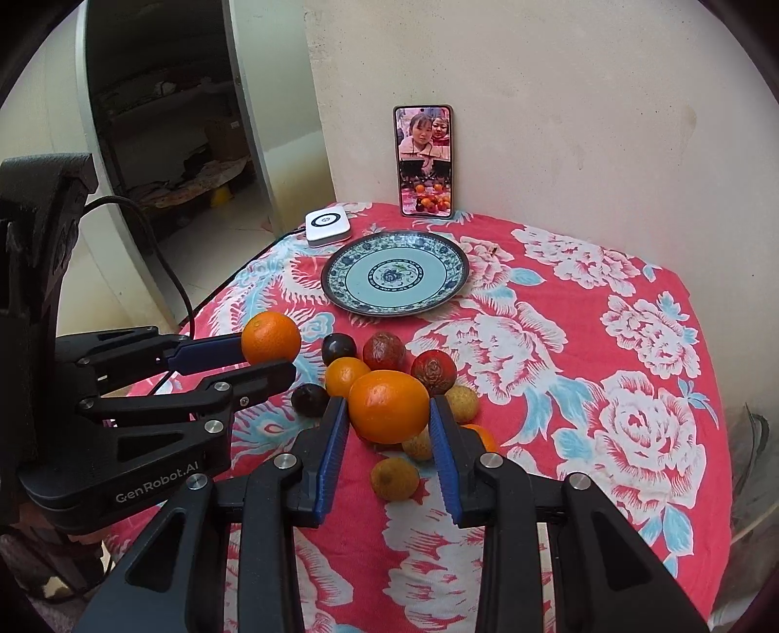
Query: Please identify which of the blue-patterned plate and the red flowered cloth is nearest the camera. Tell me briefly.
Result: The red flowered cloth is closer.
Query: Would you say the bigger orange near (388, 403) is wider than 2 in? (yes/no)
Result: no
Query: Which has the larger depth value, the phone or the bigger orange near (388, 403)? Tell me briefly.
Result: Probably the phone.
